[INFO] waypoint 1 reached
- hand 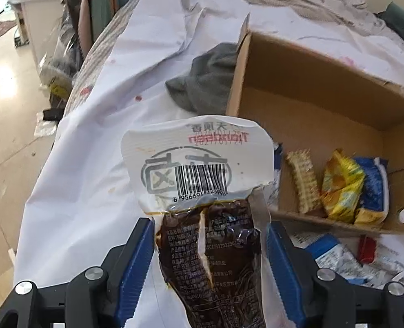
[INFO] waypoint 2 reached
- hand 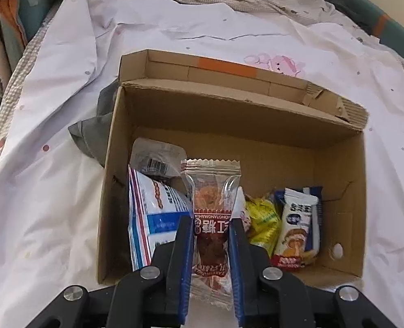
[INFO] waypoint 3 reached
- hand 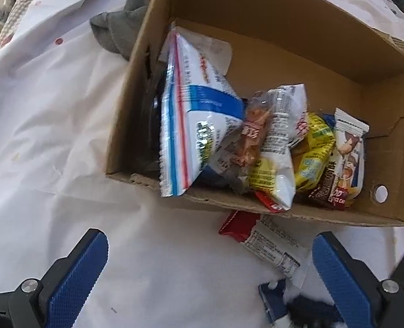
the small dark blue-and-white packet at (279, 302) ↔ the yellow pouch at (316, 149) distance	14 cm
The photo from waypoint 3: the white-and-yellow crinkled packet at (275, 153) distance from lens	16 cm
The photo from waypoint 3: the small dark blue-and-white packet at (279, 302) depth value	20 cm
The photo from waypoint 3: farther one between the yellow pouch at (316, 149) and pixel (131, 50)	Pixel (131, 50)
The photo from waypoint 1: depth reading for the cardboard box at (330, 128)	34 cm
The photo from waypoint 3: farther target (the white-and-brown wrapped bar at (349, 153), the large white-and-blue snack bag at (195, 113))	The white-and-brown wrapped bar
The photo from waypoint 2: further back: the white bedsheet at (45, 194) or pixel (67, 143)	Pixel (67, 143)
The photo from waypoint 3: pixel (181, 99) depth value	15 cm
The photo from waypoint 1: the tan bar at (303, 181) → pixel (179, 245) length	24 cm
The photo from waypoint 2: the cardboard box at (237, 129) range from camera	31 cm
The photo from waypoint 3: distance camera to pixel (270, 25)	23 cm
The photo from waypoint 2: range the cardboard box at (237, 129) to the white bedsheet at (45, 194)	27 cm
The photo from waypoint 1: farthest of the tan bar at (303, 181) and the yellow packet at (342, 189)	The tan bar
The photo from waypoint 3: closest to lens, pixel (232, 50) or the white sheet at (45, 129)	The white sheet at (45, 129)
